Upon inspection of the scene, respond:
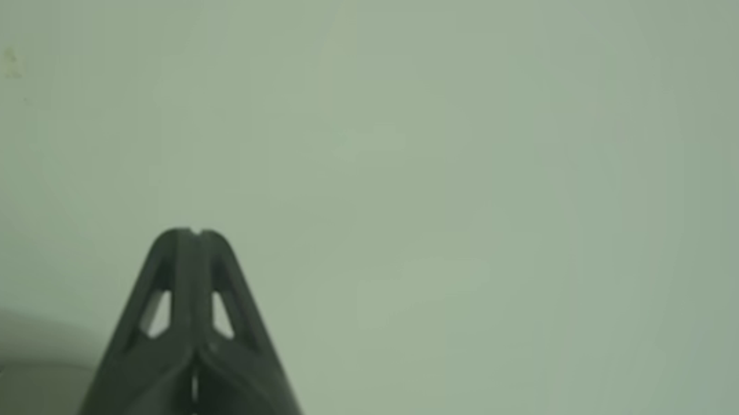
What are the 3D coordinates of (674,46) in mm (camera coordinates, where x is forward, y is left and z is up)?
(590, -229, 124)

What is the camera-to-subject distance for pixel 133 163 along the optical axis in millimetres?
623

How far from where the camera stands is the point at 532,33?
56.8 cm

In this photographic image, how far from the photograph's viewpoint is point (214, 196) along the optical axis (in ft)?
2.08

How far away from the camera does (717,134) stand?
617mm

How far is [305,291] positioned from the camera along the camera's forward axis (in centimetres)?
66.5

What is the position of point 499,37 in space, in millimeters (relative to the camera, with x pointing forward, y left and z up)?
(564, -97, 131)

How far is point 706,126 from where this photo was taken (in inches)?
24.19

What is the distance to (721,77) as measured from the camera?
0.60 metres

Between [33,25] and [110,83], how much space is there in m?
0.09

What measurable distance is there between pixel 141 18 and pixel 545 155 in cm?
36.5

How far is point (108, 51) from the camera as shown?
1.916ft

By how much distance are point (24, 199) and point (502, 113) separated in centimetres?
46.3

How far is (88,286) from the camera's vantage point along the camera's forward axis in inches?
26.40

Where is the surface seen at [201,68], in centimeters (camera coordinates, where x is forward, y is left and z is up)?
(59.2, 14.7, 12.7)
